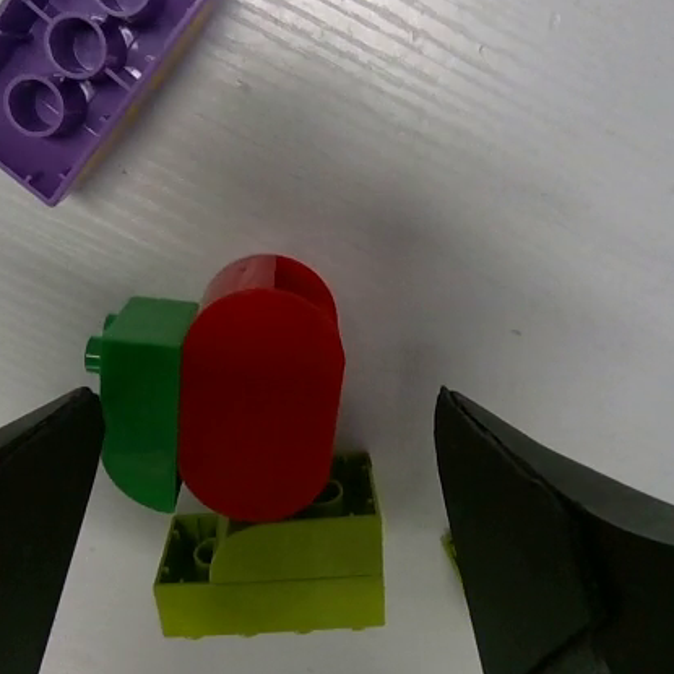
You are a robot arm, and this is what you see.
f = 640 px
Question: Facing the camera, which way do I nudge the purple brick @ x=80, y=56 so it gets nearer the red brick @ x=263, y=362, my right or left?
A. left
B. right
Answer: A. left

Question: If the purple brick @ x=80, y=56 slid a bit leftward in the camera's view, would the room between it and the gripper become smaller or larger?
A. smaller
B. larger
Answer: B. larger

